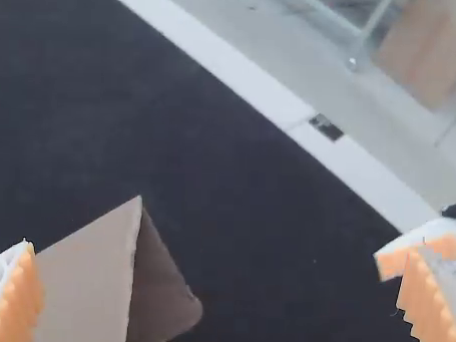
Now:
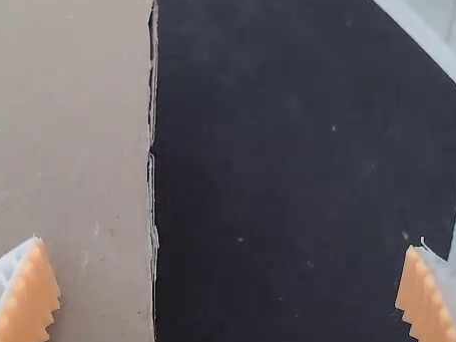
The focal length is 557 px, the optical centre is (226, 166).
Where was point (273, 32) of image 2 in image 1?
[292, 315]
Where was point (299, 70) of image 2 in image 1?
out of view
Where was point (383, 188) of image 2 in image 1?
out of view
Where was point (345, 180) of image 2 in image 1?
out of view
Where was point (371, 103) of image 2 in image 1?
out of view
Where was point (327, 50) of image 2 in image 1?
[339, 320]
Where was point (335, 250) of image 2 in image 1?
out of view
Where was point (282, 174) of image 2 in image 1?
out of view
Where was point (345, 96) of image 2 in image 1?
out of view
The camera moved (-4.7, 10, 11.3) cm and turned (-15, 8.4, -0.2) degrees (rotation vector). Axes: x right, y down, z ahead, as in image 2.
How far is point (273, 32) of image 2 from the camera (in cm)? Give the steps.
In image 1: (292, 315)
Lens distortion: too large to triangulate
Depth by eye ≈ 38.5 cm
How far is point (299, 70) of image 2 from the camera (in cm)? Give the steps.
In image 1: out of view, so can't triangulate
Depth by eye ≈ 37.4 cm
